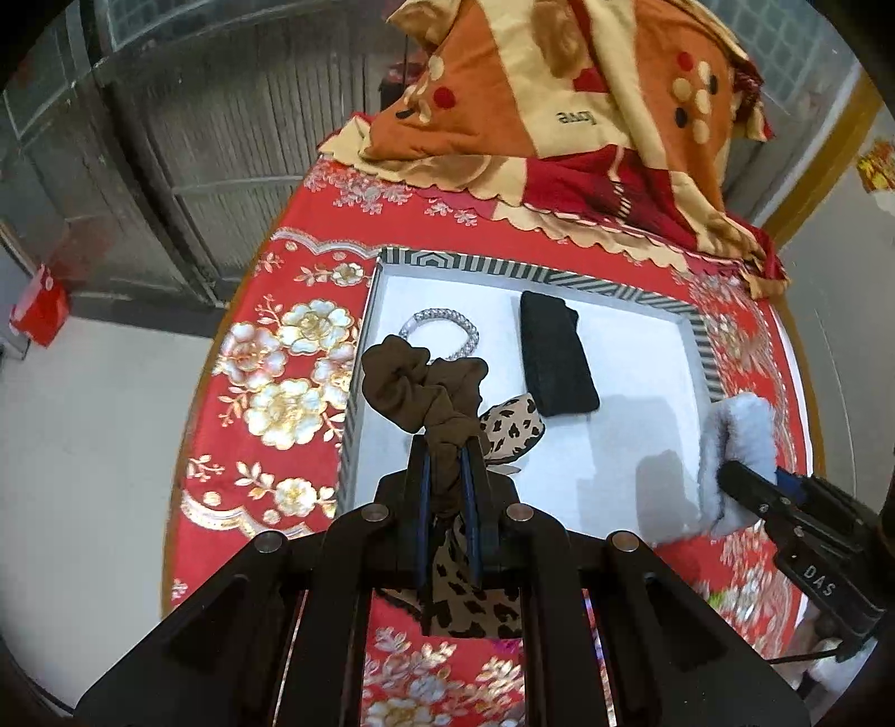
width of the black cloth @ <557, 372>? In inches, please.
1.9 inches.
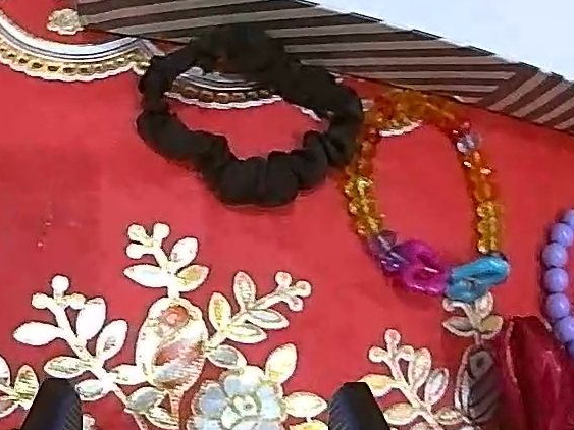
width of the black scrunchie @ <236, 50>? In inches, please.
2.5 inches.
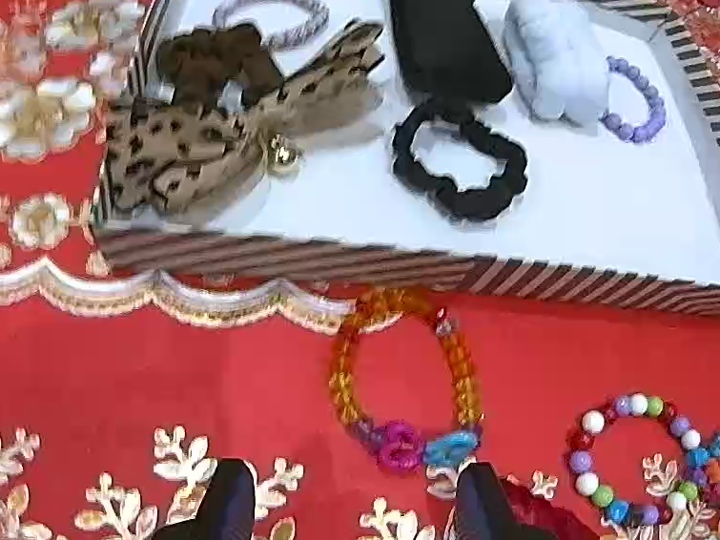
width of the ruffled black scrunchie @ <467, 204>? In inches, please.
2.5 inches.
